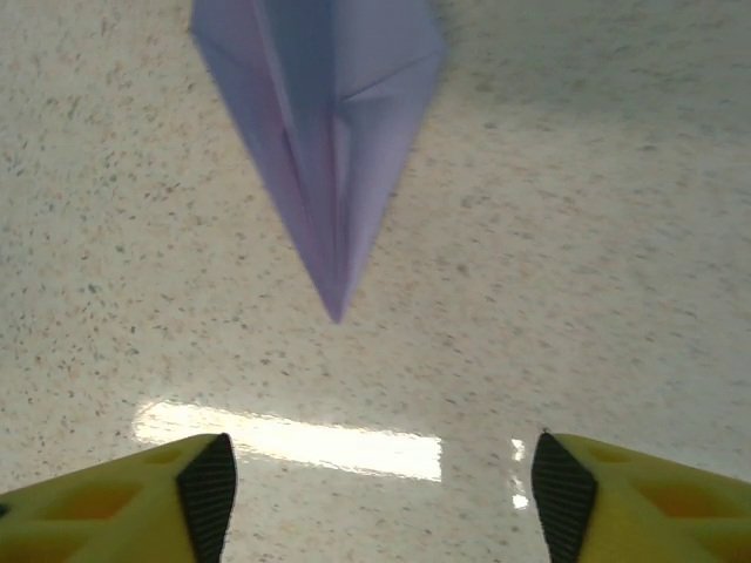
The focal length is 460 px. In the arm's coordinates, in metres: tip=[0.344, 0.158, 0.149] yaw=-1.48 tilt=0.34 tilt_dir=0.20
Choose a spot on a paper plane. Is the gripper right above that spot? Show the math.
Paper plane: at (329, 129)
Where the gripper would land: (393, 322)
Error right in the picture ≈ -0.030 m
Error up in the picture ≈ 0.094 m
Picture right, in the arm's axes = (cos(yaw), sin(yaw)) = (cos(-1.48), sin(-1.48)) = (0.091, -0.996)
Picture up, in the arm's axes = (-sin(yaw), cos(yaw)) = (0.996, 0.091)
Move = error right * picture right + error up * picture up = -0.030 * (0.091, -0.996) + 0.094 * (0.996, 0.091) = (0.091, 0.038) m
New position = tip + move = (0.344, 0.158) + (0.091, 0.038) = (0.435, 0.196) m
Distance to move = sqrt(0.091^2 + 0.038^2) = 0.099 m
Lined up (within 0.02 m)? 0.099 >= 0.02, so no
